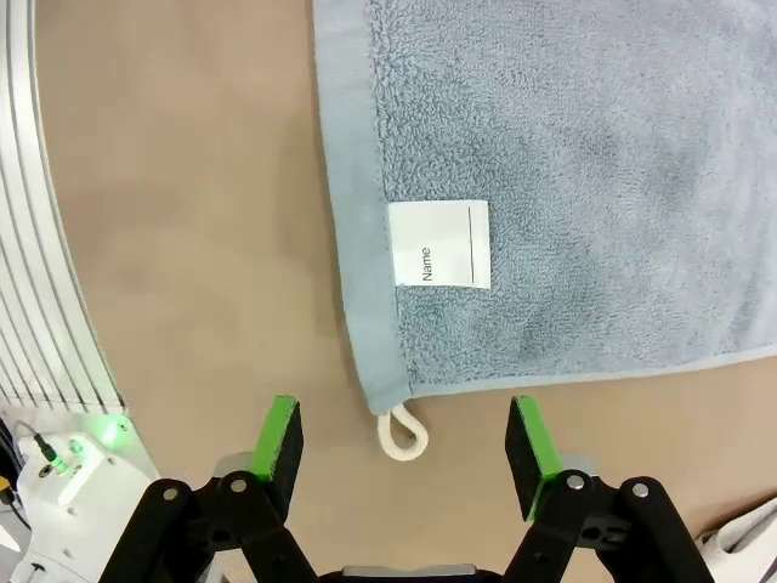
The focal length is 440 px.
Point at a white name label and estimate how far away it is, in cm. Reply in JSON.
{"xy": [440, 243], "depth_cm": 15.1}
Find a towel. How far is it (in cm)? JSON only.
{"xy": [583, 159], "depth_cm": 13.6}
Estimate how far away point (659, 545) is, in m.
0.070
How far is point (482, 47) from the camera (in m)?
0.121
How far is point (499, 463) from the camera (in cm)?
19.9
